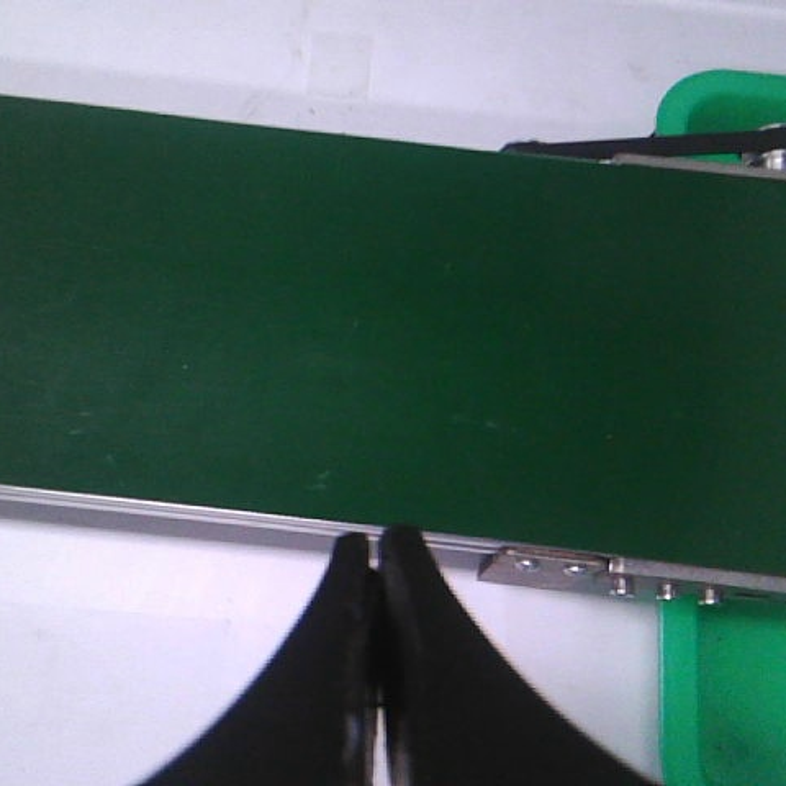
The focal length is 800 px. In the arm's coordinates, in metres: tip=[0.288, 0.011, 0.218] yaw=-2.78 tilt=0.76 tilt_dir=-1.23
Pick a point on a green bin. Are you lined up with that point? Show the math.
Green bin: pixel (772, 690)
Spot straight below the gripper: (385, 657)
Error right in the image ≈ 0.147 m
Error up in the image ≈ -0.010 m
Image right, in the arm's axes = (cos(yaw), sin(yaw)) = (cos(-2.78), sin(-2.78)) = (-0.935, -0.354)
Image up, in the arm's axes = (-sin(yaw), cos(yaw)) = (0.354, -0.935)
Move = error right * image right + error up * image up = 0.147 * (-0.935, -0.354) + (-0.010) * (0.354, -0.935) = (-0.141, -0.043) m
Goal = tip + move = (0.288, 0.011) + (-0.141, -0.043) = (0.147, -0.032) m
Distance to move = sqrt((-0.141)^2 + (-0.043)^2) = 0.147 m
Lined up (within 0.02 m)? 0.147 >= 0.02, so no
